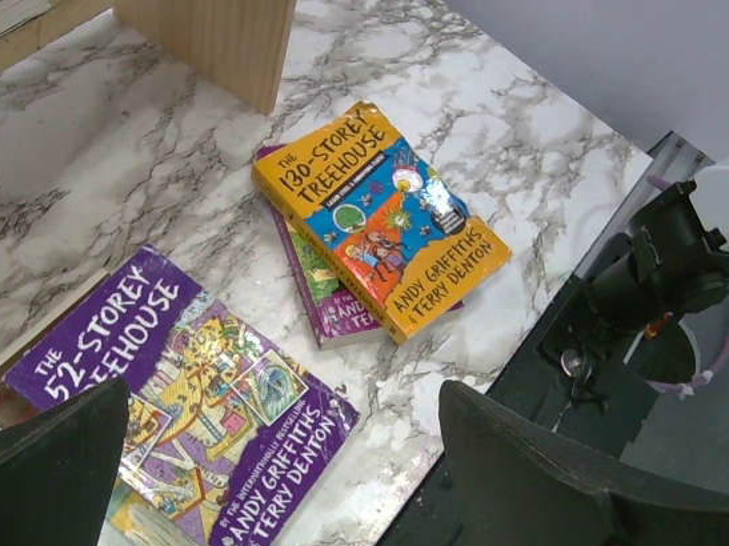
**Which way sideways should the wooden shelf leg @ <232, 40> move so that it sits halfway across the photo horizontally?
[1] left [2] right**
2

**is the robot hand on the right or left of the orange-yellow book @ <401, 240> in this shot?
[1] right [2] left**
2

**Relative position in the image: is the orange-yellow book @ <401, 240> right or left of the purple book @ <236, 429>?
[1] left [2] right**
2

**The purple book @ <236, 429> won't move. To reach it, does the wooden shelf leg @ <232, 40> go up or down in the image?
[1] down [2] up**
1

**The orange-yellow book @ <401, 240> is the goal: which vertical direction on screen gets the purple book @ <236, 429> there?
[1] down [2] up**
2

